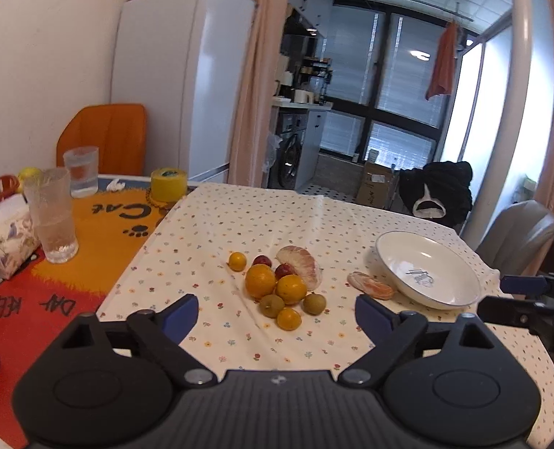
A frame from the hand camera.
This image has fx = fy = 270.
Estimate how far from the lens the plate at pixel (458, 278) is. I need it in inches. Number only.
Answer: 15.8
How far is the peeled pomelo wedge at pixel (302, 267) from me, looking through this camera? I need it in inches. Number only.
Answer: 14.8
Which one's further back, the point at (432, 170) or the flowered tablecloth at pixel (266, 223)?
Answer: point at (432, 170)
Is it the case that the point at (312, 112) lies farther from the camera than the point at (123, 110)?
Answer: yes
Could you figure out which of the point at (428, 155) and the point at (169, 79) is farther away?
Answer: point at (428, 155)
